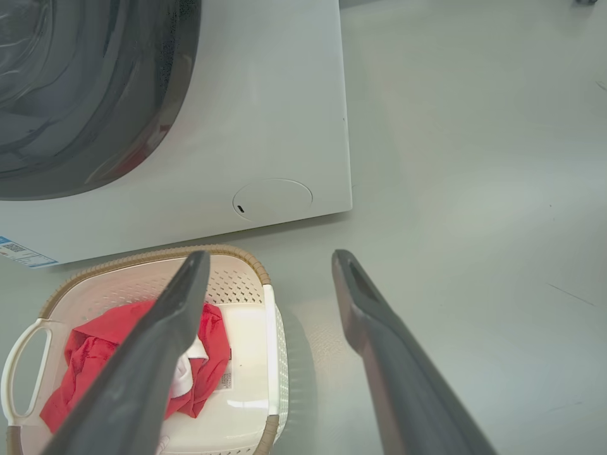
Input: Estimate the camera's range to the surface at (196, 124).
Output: about 29.7 centimetres
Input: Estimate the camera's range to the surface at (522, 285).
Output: about 37.3 centimetres
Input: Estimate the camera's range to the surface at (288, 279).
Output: about 44.2 centimetres
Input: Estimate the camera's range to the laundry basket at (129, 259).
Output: about 34.4 centimetres
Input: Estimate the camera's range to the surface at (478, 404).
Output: about 32.0 centimetres
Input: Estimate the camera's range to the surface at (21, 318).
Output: about 50.0 centimetres
